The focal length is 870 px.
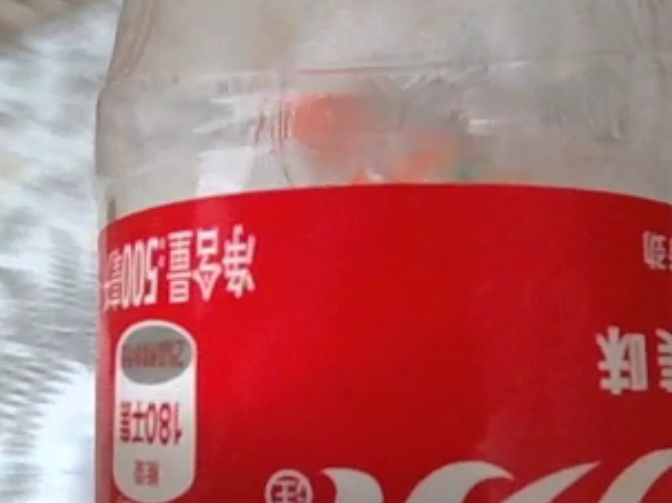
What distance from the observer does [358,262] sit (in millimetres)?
64

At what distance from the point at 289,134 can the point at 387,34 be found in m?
0.012

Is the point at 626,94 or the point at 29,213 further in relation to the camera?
the point at 29,213

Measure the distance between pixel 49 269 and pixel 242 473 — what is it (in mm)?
337

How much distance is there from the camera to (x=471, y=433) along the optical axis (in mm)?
61

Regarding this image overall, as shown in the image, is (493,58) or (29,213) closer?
(493,58)

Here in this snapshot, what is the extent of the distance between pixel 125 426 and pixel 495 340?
3.1 cm

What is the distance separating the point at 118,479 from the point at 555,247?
1.56 inches

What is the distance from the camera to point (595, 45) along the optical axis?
74 millimetres

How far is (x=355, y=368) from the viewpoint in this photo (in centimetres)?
6.2

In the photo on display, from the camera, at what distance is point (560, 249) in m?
0.066

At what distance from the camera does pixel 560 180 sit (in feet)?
0.221

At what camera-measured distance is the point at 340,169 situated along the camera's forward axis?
6.7cm

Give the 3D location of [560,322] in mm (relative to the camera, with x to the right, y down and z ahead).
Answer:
(17, 5, 64)

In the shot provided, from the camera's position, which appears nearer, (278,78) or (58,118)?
(278,78)

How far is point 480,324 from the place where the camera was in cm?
6.3

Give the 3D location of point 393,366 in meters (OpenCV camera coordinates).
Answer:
(0.004, 0.008, 0.062)

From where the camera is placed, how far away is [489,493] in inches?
2.39

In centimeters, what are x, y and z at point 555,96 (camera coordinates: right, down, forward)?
(1.8, -1.3, 7.1)
